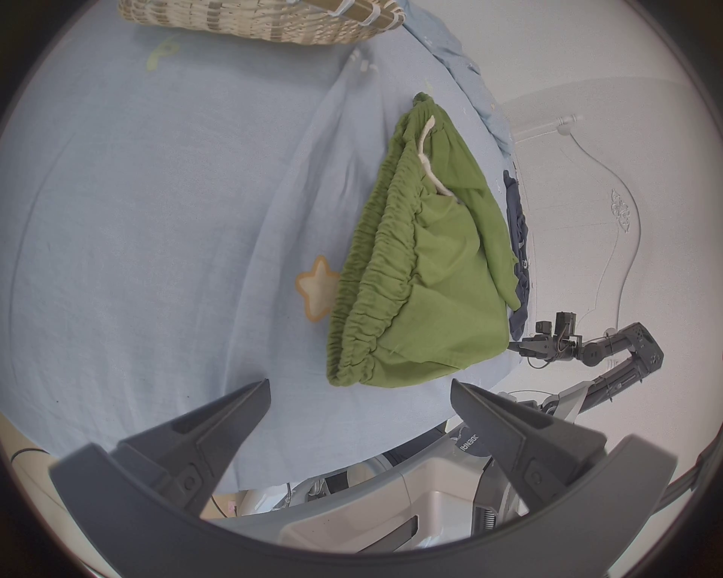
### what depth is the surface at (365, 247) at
11.5 cm

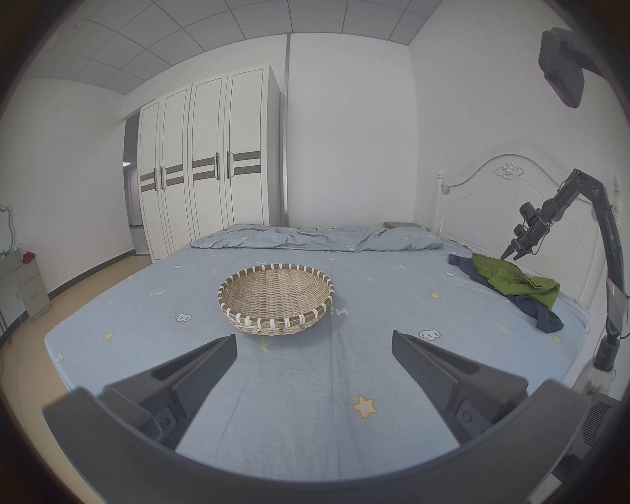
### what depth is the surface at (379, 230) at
108.0 cm

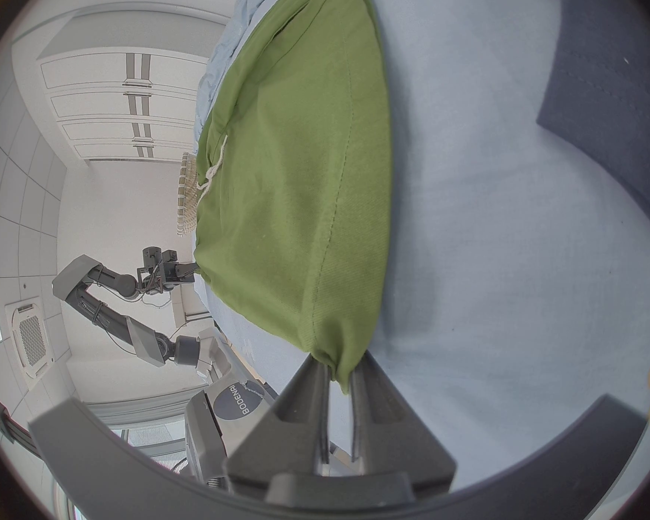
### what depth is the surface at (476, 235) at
4.8 cm

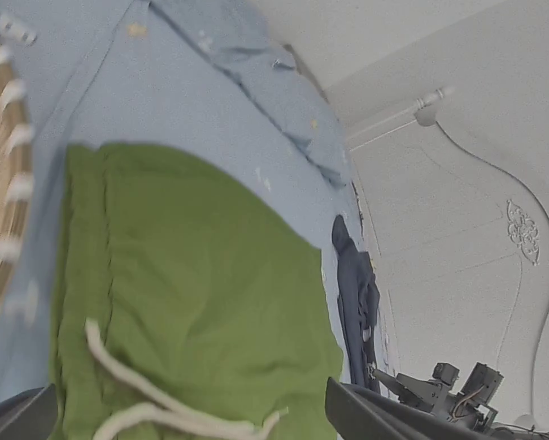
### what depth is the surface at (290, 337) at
35.1 cm

